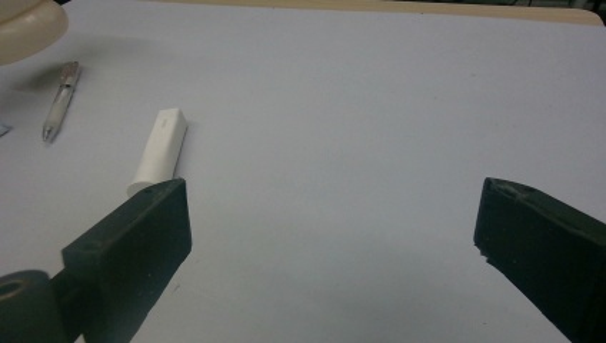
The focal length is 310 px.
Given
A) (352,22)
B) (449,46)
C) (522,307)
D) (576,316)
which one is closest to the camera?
(576,316)

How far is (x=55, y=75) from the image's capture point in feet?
1.205

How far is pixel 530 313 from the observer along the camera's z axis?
0.492ft

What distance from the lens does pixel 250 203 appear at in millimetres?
211

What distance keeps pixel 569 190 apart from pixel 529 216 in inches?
6.46

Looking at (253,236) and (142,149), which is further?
(142,149)

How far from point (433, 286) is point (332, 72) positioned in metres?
0.219

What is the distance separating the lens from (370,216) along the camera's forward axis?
19.5cm

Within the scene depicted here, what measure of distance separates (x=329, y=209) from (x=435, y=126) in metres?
0.113

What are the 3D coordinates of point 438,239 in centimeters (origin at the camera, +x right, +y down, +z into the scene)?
(8.0, 4.0, 18.0)

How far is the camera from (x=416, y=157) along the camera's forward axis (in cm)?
22.3

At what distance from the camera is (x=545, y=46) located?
30.0cm

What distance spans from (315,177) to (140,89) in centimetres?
22.7

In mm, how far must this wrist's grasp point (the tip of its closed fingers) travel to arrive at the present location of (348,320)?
82

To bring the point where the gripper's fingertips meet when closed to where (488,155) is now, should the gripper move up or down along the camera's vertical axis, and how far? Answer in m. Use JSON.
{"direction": "up", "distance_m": 0.020}

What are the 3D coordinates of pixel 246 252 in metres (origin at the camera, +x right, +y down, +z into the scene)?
(-0.033, 0.049, 0.188)

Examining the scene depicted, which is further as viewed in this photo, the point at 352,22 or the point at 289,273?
the point at 352,22

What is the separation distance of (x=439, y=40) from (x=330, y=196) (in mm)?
232

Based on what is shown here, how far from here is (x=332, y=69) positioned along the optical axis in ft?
1.020

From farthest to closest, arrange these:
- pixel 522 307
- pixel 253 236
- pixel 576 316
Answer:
pixel 253 236 > pixel 522 307 > pixel 576 316

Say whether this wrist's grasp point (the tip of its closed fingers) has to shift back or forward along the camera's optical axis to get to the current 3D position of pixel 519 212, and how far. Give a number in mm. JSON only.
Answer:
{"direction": "back", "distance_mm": 36}

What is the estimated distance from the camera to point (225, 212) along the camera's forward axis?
20.9cm

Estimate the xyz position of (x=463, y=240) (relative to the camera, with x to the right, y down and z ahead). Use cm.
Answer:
(9.4, 4.0, 17.8)

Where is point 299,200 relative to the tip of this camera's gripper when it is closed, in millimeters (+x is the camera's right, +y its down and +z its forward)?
(-10, 11, 97)

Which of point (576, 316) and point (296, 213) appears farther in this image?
point (296, 213)

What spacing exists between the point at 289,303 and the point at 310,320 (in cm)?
1.4

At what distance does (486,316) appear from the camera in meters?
0.151
